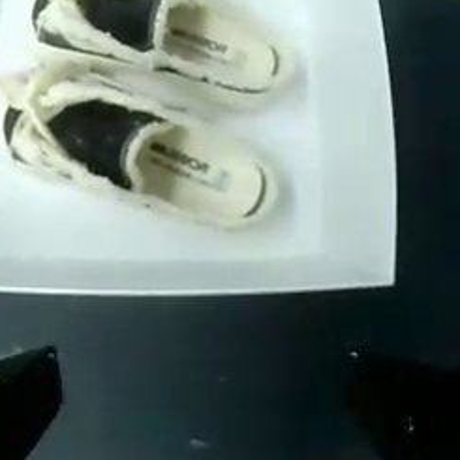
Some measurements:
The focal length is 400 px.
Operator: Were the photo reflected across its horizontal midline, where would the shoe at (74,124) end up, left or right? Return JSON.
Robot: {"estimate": "left"}
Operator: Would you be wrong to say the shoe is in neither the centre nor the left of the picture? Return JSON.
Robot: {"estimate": "yes"}
